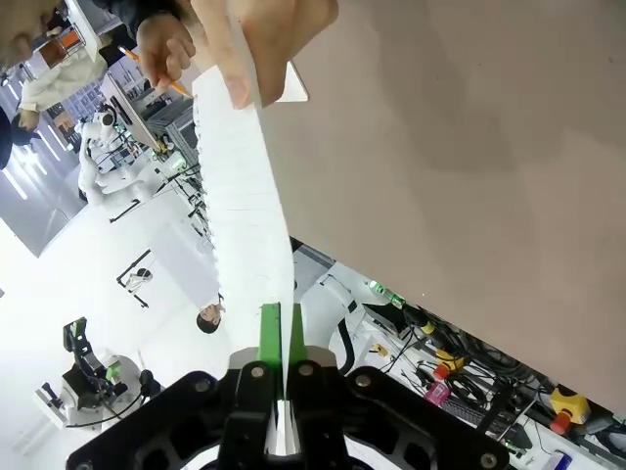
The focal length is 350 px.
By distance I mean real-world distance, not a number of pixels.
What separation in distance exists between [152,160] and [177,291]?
1081 mm

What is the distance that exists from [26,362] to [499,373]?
3.550 m

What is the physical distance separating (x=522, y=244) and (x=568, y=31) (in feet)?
0.614

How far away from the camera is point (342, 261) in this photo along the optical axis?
2.227ft

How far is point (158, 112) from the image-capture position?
2154 millimetres

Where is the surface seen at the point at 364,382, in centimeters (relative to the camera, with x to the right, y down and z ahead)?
(1.5, 4.1, 9.9)

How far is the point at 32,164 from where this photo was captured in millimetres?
2951

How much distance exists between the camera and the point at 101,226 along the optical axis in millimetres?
2600

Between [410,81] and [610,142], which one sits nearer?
[610,142]

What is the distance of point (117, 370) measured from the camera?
471 millimetres

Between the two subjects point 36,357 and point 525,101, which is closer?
point 525,101

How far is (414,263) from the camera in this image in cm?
46.0

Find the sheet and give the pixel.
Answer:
(245, 206)

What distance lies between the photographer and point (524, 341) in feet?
1.183

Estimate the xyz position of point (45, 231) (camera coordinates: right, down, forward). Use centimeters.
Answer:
(-289.3, -12.3, 306.9)

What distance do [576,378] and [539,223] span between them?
230mm

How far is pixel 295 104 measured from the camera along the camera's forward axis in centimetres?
40.2

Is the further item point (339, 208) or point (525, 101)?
point (339, 208)
